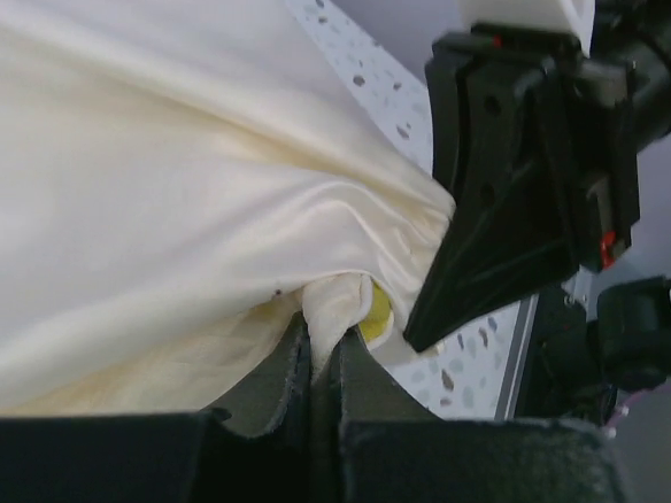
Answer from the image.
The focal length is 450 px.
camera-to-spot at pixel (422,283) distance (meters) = 0.187
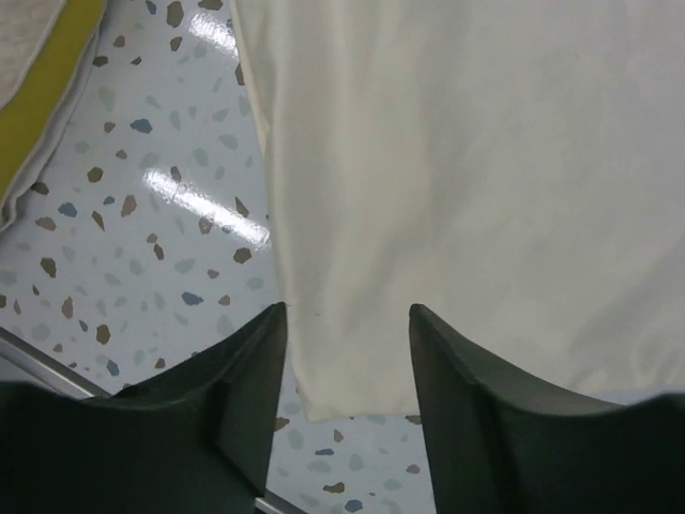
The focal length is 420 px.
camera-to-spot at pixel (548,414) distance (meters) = 0.044
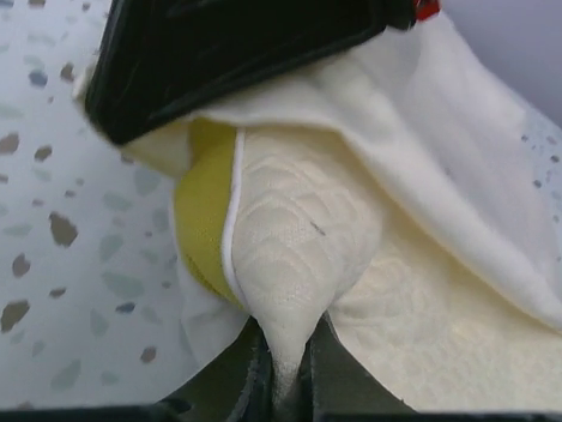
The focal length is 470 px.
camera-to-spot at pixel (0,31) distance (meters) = 0.367
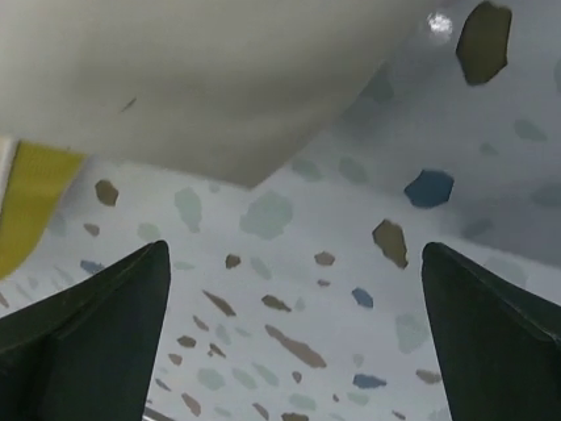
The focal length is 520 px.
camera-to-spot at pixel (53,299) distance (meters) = 0.103
